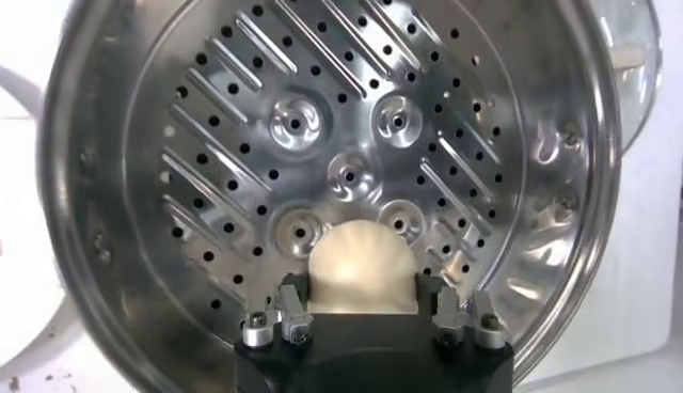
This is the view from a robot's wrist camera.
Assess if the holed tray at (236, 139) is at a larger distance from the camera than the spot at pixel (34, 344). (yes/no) No
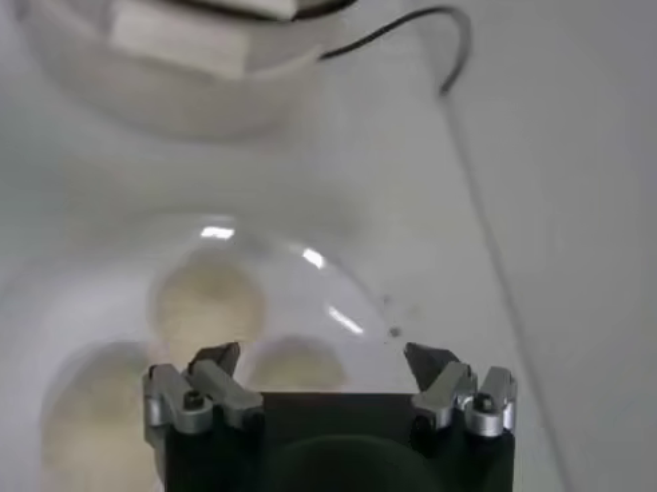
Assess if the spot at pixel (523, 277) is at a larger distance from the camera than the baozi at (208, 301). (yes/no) Yes
